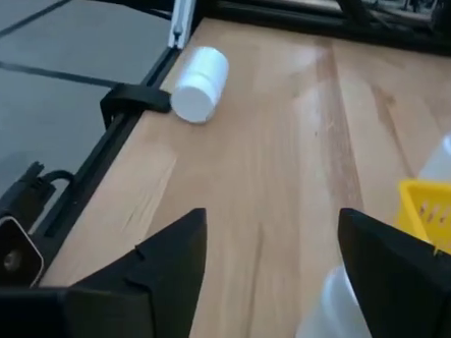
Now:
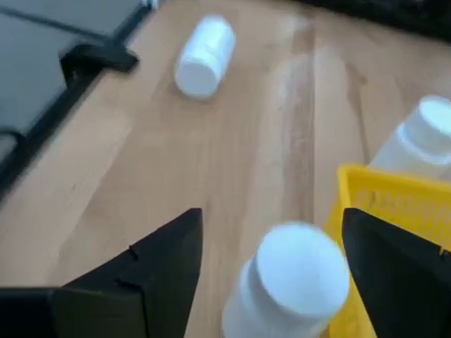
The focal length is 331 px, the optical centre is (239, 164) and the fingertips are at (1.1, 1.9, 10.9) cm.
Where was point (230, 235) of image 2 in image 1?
[289, 257]
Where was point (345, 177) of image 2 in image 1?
[407, 191]
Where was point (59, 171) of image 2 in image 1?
[112, 207]
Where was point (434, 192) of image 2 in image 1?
out of view
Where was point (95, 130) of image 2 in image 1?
[141, 167]
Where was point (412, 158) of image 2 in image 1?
out of view
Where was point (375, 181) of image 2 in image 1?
[436, 193]
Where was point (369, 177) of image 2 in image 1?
[430, 189]
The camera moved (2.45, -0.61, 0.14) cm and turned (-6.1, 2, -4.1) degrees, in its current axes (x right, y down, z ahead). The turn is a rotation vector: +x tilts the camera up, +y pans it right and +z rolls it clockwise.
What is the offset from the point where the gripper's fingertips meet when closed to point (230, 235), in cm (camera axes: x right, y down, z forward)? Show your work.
In image 1: (289, 257)
Lens distortion: small
With the camera's turn undone = (289, 257) rotated by (6.1, -2, 4.1) degrees = (271, 222)
Disparity in x = 271 - 230 = 41 px
Pixels from centre = 271 - 239 = 32 px
Depth = (focal length * move right - pixels from centre * move ahead) / disparity = (331 * 2.45 - 32 * 0.14) / 41 = (810.95 - 4.48) / 41 = 806.47 / 41 = 19.7 cm
Right of the camera = (x - centre x) * depth / focal length = (230 - 239) * 19.7 / 331 = -0.5 cm
Down from the camera = (y - centre y) * depth / focal length = (235 - 164) * 19.7 / 331 = 4.2 cm
From the fingertips = (right, down, depth) - fingertips = (-0.5, 4.2, 19.7) - (1.1, 1.9, 10.9) = (-1.6, 2.3, 8.8) cm
Is that point where the fingertips would close? no
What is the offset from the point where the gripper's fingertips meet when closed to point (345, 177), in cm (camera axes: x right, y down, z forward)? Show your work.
In image 1: (407, 191)
Lens distortion: small
With the camera's turn undone = (407, 191) rotated by (6.1, -2, 4.1) degrees = (391, 167)
Disparity in x = 391 - 345 = 46 px
Pixels from centre = 391 - 239 = 152 px
Depth = (focal length * move right - pixels from centre * move ahead) / disparity = (331 * 2.45 - 152 * 0.14) / 46 = (810.95 - 21.28) / 46 = 789.67 / 46 = 17.2 cm
Right of the camera = (x - centre x) * depth / focal length = (345 - 239) * 17.2 / 331 = 5.5 cm
Down from the camera = (y - centre y) * depth / focal length = (177 - 164) * 17.2 / 331 = 0.7 cm
From the fingertips = (right, down, depth) - fingertips = (5.5, 0.7, 17.2) - (1.1, 1.9, 10.9) = (4.4, -1.2, 6.3) cm
Is that point where the fingertips would close? no
